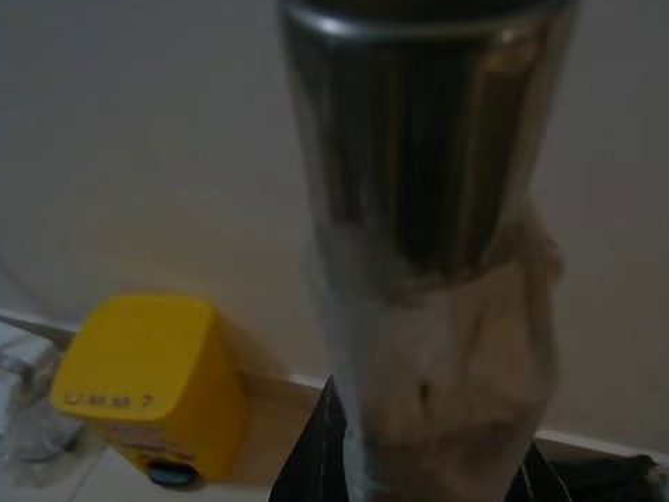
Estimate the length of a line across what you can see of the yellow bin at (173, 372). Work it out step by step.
Real size ≈ 28.5 cm
Edge pixels: (117, 450), (216, 315)
Apparent size = √((216 - 117)² + (450 - 315)²) = 167 px
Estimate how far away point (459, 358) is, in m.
0.064
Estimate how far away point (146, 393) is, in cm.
86.8
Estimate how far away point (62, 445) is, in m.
1.106
